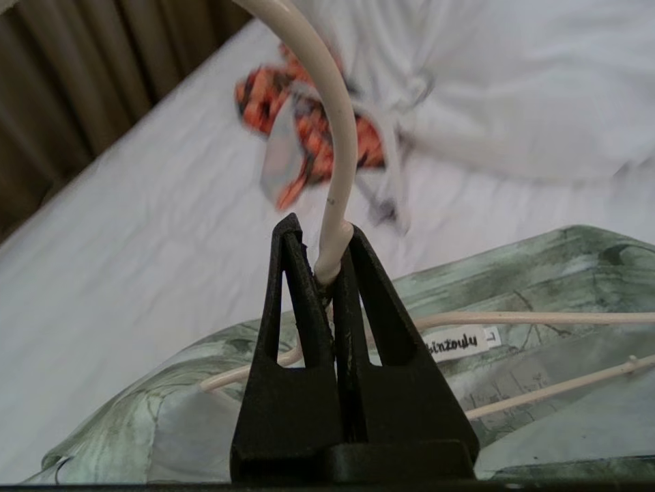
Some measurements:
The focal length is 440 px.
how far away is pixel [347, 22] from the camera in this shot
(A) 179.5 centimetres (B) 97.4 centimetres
B
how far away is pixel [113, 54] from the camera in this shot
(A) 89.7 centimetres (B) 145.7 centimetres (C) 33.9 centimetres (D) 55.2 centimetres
B
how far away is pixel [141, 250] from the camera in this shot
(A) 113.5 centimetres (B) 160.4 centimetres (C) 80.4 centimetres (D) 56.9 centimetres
C
